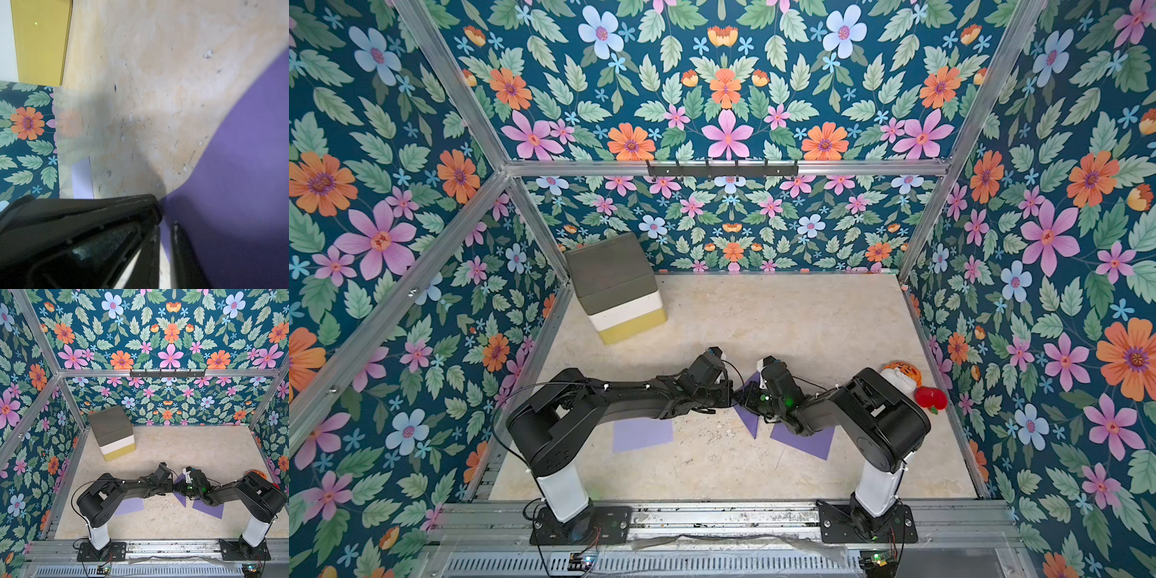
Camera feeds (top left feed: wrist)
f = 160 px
[INFO] sideways alignment to the paper @ (284, 162) (centimetres): right by 4
[INFO] measured depth of the paper @ (284, 162) (centimetres): 5
[INFO] Own-frame vertical fingertip shift toward the paper @ (284, 162): up
